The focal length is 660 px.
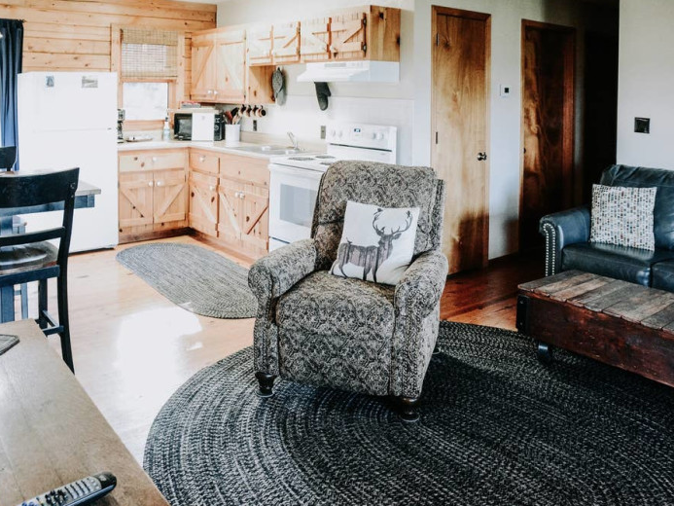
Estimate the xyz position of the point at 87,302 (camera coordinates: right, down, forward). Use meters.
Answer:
(-1.66, 0.33, 4.42)

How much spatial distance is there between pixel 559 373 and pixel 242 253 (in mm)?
3222

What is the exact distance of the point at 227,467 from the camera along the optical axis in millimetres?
2405

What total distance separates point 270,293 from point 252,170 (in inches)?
109

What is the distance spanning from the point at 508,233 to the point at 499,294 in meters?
1.09

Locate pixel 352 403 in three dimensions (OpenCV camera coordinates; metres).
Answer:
(0.07, 0.67, 2.93)

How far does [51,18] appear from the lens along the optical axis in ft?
19.4

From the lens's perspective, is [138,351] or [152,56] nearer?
[138,351]

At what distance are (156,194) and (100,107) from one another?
0.97 meters

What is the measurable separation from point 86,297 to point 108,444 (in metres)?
3.31

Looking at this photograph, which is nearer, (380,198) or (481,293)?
(380,198)

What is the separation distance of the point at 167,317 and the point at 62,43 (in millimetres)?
3327

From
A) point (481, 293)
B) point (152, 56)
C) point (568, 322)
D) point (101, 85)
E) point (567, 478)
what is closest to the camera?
point (567, 478)

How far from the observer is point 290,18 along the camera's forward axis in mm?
5370

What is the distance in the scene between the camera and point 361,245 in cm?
314

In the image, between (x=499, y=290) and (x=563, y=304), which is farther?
(x=499, y=290)

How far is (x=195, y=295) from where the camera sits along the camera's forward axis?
4559 millimetres

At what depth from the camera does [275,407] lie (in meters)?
2.89

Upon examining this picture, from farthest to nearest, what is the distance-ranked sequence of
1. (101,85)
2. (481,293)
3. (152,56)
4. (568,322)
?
(152,56), (101,85), (481,293), (568,322)

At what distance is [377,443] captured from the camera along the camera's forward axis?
8.48 feet

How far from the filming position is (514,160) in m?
5.50

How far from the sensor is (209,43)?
6426mm

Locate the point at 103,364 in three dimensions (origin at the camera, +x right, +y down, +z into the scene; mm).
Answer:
(-1186, 566, 3376)
